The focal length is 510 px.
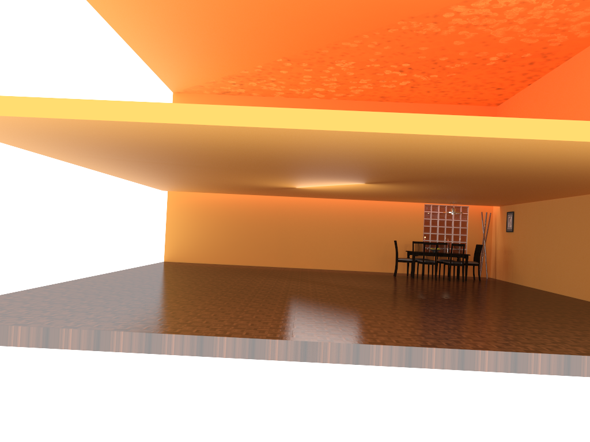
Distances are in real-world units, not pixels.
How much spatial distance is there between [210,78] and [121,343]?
27.3 ft

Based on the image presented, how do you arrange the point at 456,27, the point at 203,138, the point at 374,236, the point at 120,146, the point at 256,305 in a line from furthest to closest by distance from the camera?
the point at 374,236 → the point at 456,27 → the point at 256,305 → the point at 120,146 → the point at 203,138

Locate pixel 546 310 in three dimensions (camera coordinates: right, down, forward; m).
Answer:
(3.32, 1.18, 6.75)

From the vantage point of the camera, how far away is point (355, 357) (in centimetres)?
410

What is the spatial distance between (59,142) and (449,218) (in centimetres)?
947

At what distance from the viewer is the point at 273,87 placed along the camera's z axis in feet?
38.6

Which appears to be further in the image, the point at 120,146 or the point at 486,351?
the point at 120,146

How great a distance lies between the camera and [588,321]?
5.95 meters

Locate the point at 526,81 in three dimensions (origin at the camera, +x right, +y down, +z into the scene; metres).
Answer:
(4.74, -2.86, 10.47)

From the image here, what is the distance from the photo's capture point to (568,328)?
5343 millimetres

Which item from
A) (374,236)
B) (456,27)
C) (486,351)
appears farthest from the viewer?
(374,236)

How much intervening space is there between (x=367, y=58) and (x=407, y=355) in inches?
271

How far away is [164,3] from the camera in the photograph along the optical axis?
763cm

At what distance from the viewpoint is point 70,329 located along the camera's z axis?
415cm

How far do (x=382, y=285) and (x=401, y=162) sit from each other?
150 inches

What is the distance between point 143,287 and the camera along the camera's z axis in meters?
7.16

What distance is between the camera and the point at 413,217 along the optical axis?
1249cm

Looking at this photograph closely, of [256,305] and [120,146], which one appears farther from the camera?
[256,305]

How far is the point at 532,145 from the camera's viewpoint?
4.37m

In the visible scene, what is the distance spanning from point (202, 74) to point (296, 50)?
267cm

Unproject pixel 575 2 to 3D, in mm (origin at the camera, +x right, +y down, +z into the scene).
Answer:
(3828, -2986, 6977)

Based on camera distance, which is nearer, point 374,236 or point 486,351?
point 486,351

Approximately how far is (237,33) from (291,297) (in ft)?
15.4
